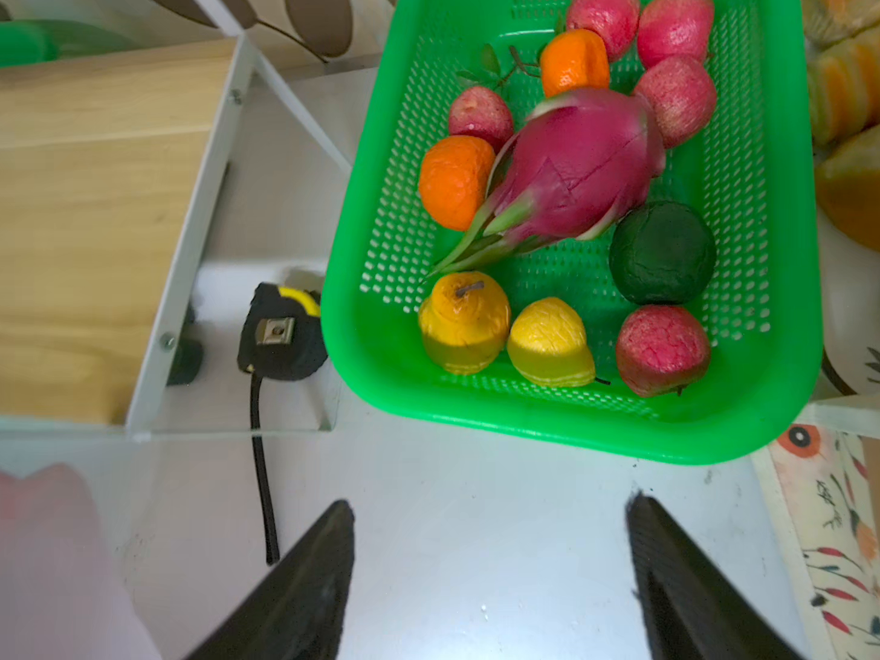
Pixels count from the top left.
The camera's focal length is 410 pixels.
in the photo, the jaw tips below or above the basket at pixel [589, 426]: below
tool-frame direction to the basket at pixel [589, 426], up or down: down
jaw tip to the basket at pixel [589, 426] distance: 0.116 m
